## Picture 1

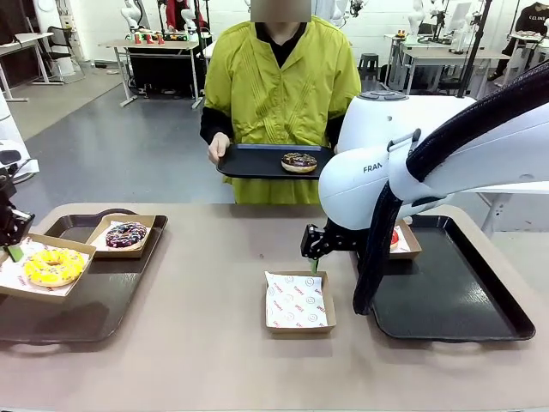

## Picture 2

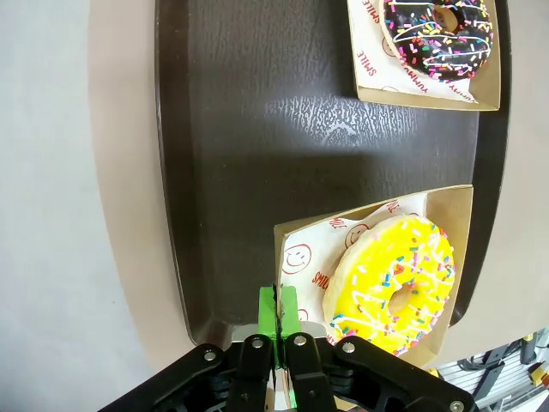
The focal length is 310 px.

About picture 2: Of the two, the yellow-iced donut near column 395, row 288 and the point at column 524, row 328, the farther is the point at column 524, row 328.
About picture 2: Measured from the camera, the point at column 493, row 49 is 7.0 inches away.
